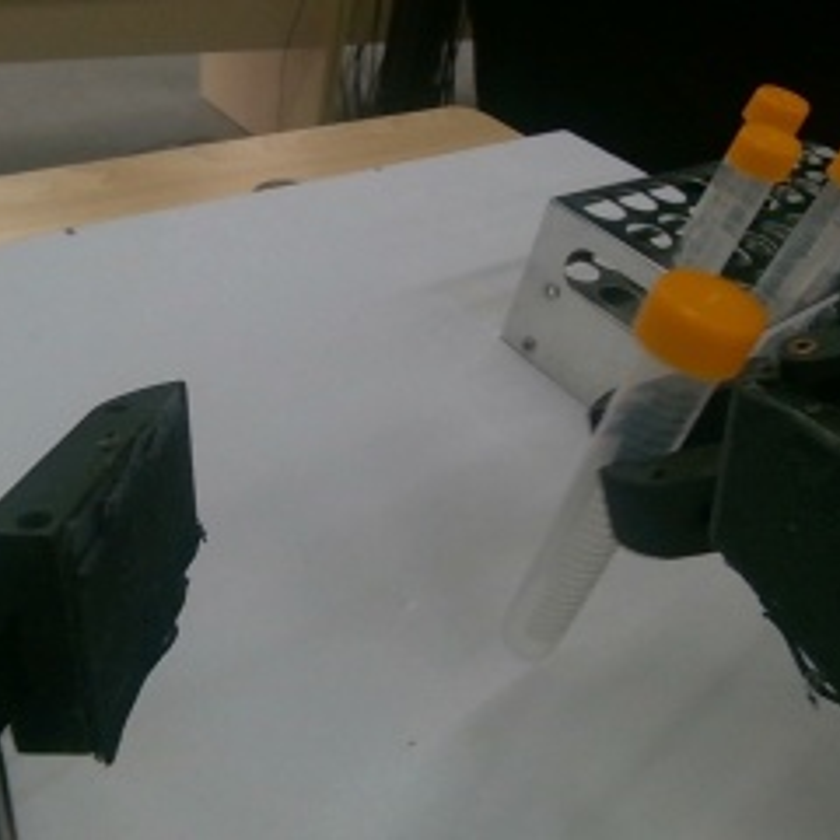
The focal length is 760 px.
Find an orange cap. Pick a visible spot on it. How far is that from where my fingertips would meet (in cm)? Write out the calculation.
Where the fingertips would meet: at (444, 433), depth ≈ 11.2 cm
Orange cap: at (701, 320), depth ≈ 13.2 cm
Forward = object depth − fingertip depth = 13.2 − 11.2 = 2.0 cm
Right of the fingertips ≈ 4.7 cm
Down from the fingertips ≈ -1.9 cm
Straight-line distance = √(forward² + right² + down²) = √(2.0² + 4.7² + (-1.9)²) = 5.4 cm
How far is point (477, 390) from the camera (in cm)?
33.3
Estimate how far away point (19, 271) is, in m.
0.335
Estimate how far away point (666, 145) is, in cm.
114.3
